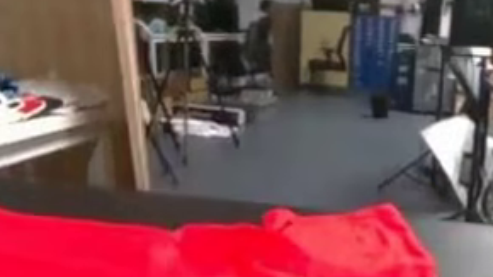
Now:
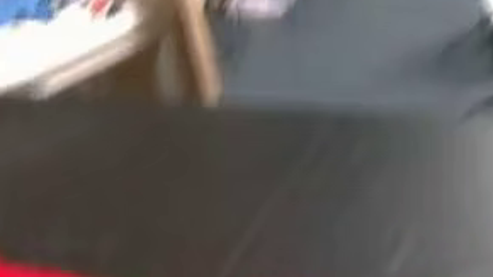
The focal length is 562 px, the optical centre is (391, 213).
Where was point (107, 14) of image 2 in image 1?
[38, 116]
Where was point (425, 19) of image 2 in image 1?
[364, 155]
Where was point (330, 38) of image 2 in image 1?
[270, 167]
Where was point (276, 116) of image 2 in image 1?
[209, 210]
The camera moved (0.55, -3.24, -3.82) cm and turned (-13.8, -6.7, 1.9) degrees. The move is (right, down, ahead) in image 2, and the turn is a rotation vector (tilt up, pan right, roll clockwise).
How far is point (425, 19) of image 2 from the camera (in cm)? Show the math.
In image 1: (364, 155)
Lens distortion: small
With the camera's turn undone = (364, 155) rotated by (13.8, 6.7, -1.9) degrees = (426, 11)
Shift in y = 11 - 19 = -8 px, too small to triangulate
Depth: about 404.2 cm
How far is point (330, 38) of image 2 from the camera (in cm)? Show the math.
In image 1: (270, 167)
Lens distortion: small
With the camera's turn undone = (270, 167) rotated by (13.8, 6.7, -1.9) degrees = (330, 30)
Shift in y = 30 - 38 = -8 px, too small to triangulate
Depth: about 369.9 cm
